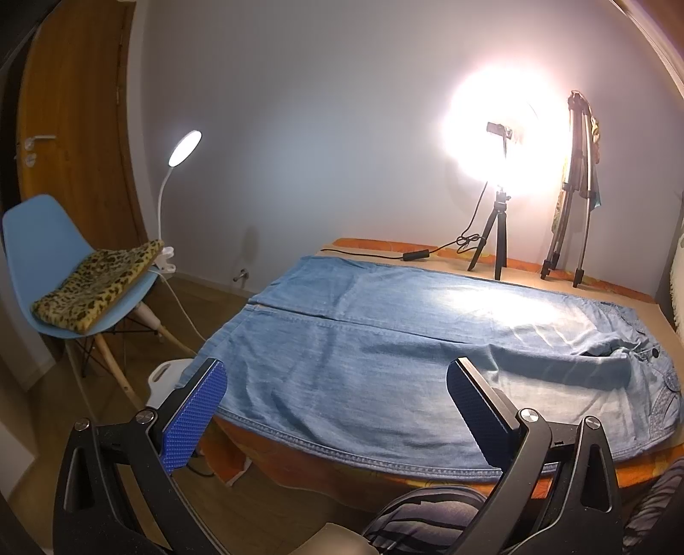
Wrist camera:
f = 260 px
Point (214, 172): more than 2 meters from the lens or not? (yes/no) No
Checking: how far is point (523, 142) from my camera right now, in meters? 0.439
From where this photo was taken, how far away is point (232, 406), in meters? 0.292
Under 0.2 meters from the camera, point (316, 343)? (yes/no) No
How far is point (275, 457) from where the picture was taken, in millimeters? 311
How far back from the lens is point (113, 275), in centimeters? 45.8
